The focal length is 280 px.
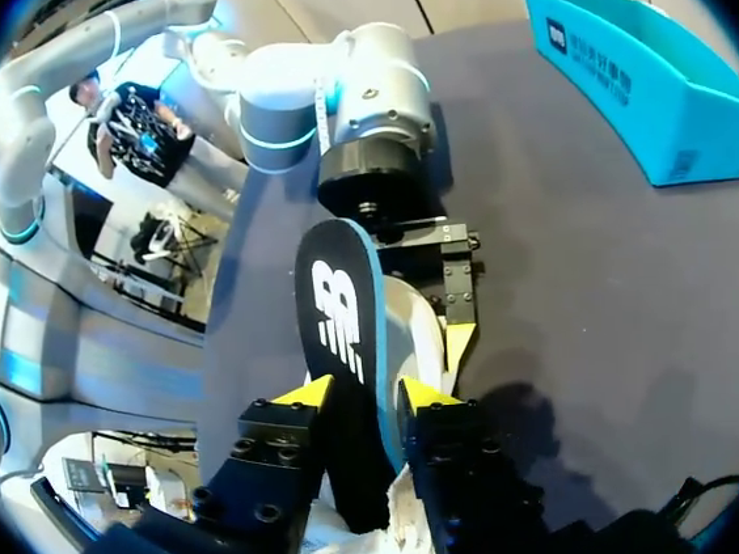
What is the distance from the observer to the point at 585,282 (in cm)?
18.3

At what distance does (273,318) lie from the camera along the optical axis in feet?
1.07

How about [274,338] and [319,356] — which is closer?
[319,356]

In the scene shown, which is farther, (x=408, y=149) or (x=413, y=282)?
(x=413, y=282)

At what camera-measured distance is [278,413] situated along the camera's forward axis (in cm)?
8.3

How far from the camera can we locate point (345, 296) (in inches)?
4.58

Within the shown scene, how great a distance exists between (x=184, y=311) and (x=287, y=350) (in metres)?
2.21

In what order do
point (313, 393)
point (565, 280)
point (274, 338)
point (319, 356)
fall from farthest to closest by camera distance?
point (274, 338), point (565, 280), point (319, 356), point (313, 393)

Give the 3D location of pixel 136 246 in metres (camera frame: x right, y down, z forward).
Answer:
(-1.878, -0.243, 1.634)

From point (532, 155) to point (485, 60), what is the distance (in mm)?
272

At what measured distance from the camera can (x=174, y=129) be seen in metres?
1.05

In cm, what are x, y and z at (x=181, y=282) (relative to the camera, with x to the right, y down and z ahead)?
(-168.4, 4.8, 206.1)

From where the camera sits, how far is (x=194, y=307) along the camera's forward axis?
1.87m

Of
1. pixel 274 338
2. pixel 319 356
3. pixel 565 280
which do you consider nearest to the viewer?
pixel 319 356

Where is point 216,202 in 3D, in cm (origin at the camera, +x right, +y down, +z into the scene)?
(-92.4, -45.3, 144.7)

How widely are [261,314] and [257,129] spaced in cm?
23.0

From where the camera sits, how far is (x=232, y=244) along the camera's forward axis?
0.44m

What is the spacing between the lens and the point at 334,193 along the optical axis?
16.2cm

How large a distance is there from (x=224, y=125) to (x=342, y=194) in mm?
2376

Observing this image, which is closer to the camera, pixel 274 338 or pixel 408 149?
pixel 408 149

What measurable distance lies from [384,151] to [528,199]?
0.17 metres

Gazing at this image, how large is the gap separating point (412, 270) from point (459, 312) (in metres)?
0.09

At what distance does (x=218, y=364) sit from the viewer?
13.63 inches
